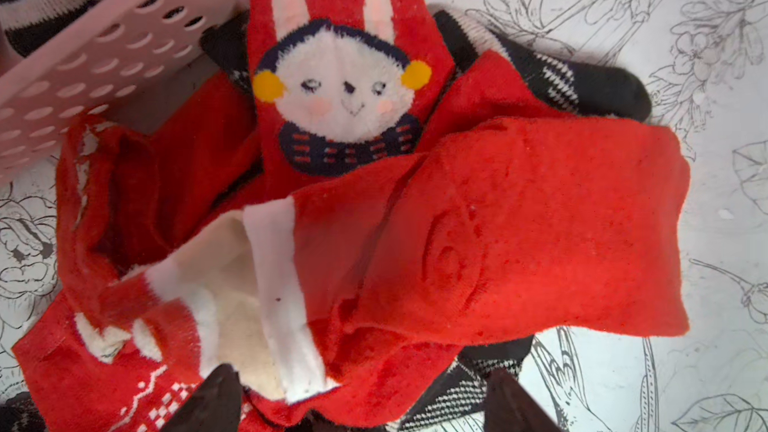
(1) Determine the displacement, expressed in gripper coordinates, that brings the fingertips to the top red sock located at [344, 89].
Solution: 0.7 cm left, 5.1 cm up, 7.5 cm forward
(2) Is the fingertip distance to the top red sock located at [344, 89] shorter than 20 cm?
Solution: yes
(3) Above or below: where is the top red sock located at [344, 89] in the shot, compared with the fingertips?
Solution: above
